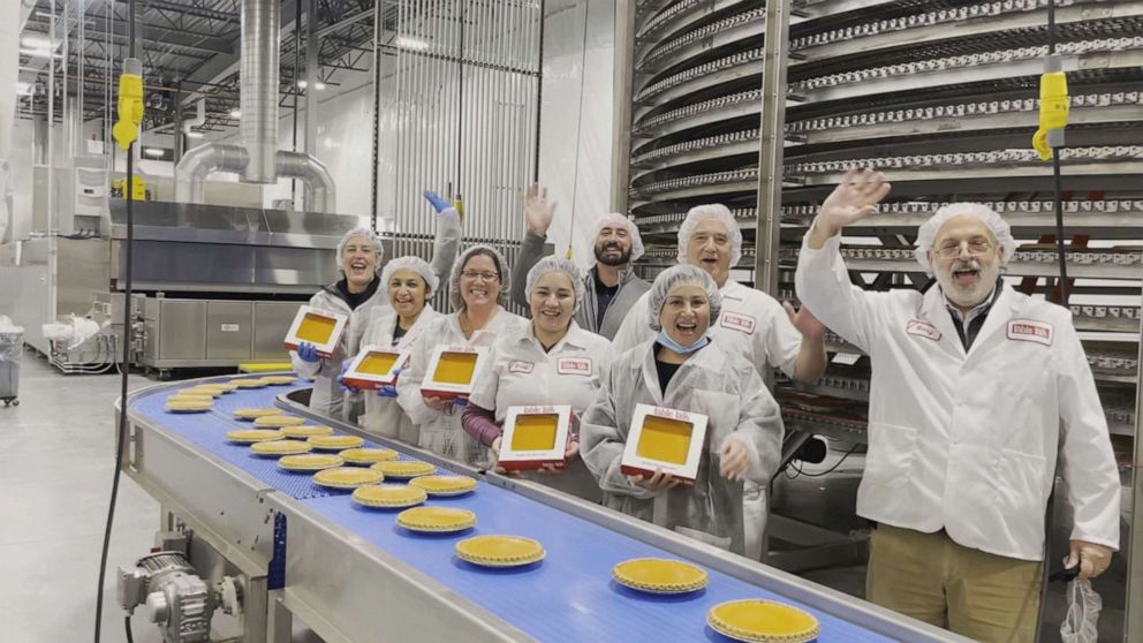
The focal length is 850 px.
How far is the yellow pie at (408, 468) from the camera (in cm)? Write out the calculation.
Endpoints: (373, 468), (436, 468)
True size: about 15.1 cm
Apparent size = 436 - 373 = 63 px
Distance from the camera = focal length * true size / apparent size = 850 * 15.1 / 63 = 203.7 cm
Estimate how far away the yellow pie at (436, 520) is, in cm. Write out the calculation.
Endpoints: (396, 520), (476, 520)
True size: about 15.1 cm
Apparent size = 476 - 396 = 80 px
Distance from the camera = focal length * true size / apparent size = 850 * 15.1 / 80 = 160.4 cm
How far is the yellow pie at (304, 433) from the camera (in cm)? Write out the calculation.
Endpoints: (283, 435), (332, 428)
True size: about 14.2 cm
Apparent size = sqrt((332 - 283)^2 + (435 - 428)^2) = 49 px
Distance from the camera = focal length * true size / apparent size = 850 * 14.2 / 49 = 246.3 cm
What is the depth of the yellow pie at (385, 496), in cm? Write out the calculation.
Endpoints: (351, 496), (427, 496)
True size: about 15.6 cm
Apparent size = 427 - 351 = 76 px
Distance from the camera = focal length * true size / apparent size = 850 * 15.6 / 76 = 174.5 cm
